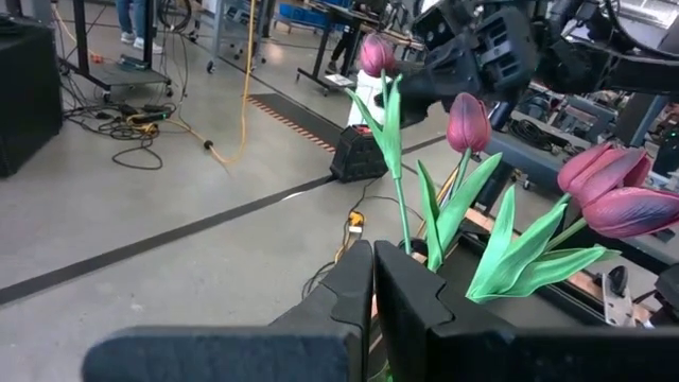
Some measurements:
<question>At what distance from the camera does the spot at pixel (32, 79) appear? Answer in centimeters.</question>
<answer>166 cm</answer>
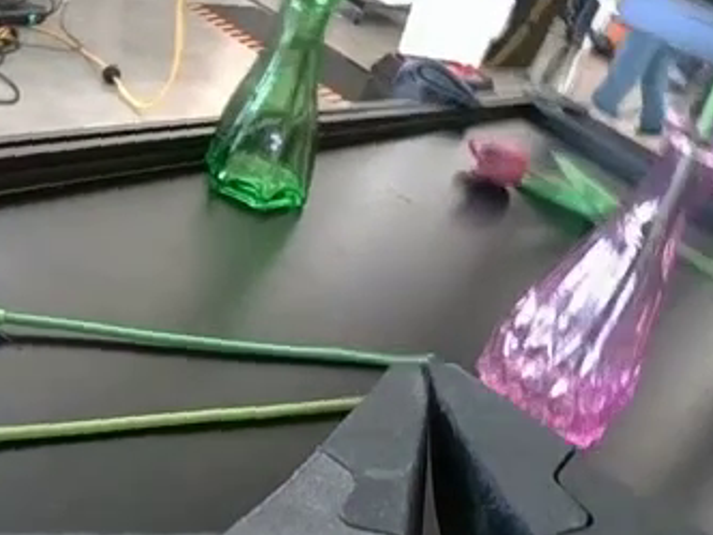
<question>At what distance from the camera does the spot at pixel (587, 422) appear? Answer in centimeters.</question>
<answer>30 cm</answer>
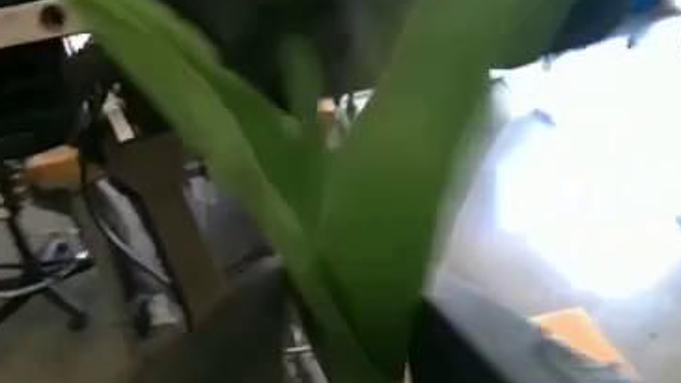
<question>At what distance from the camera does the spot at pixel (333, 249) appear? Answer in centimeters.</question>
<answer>10 cm</answer>
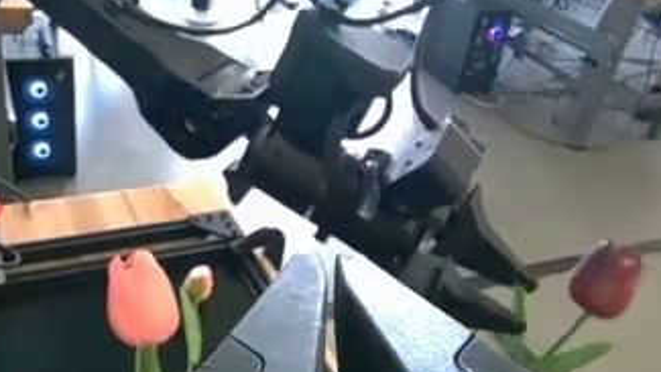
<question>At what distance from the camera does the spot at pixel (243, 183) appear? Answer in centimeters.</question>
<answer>45 cm</answer>
